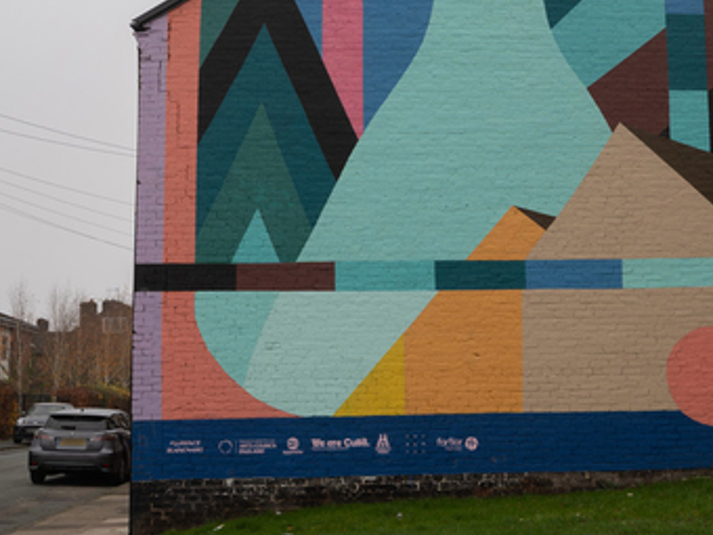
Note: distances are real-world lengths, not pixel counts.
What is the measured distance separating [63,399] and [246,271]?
148ft

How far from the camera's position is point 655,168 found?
55.5 ft

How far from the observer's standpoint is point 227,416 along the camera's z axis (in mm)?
16738

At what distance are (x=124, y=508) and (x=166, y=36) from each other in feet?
28.2

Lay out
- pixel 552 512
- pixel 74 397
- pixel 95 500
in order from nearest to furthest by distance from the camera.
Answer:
pixel 552 512 < pixel 95 500 < pixel 74 397

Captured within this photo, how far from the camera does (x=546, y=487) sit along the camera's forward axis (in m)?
16.6

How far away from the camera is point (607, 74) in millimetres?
17063

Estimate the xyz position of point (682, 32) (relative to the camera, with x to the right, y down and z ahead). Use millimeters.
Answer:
(4998, -3599, 17137)

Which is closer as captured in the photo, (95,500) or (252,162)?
(252,162)

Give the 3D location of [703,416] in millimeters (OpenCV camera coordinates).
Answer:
(5039, 2169, 16587)

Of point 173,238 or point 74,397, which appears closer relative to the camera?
point 173,238

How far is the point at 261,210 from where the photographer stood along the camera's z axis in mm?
16980

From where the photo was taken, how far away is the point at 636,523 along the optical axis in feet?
45.1

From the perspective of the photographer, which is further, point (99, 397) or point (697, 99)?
point (99, 397)

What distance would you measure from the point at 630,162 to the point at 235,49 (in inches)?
241

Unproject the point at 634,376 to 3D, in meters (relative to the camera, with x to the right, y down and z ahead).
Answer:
(4.04, 1.59, 16.65)

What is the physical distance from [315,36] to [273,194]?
2.47m

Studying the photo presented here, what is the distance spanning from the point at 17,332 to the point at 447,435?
61.4 meters

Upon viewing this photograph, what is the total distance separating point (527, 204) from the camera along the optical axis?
16.9 meters

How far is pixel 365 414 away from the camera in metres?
16.7

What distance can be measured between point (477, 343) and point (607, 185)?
303 cm

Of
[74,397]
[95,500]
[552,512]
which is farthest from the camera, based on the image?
[74,397]

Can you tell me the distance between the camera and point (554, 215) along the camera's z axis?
16916 millimetres
